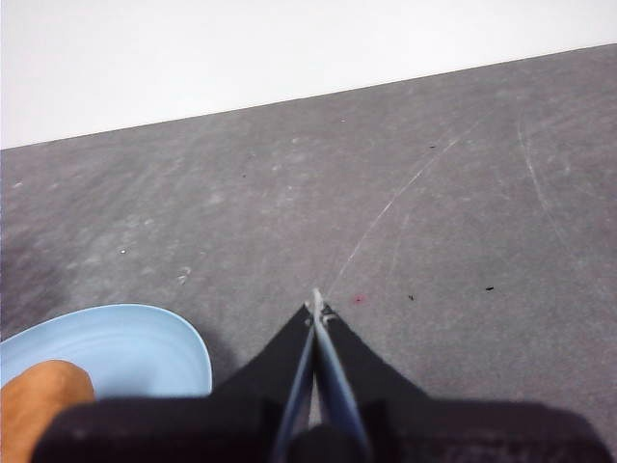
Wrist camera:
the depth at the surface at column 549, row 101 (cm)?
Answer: 54.8 centimeters
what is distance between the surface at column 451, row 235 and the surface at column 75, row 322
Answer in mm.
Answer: 294 millimeters
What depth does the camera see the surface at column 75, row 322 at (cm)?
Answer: 31.6 centimeters
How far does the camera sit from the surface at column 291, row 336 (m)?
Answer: 0.104 meters
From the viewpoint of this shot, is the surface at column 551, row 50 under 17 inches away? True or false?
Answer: False
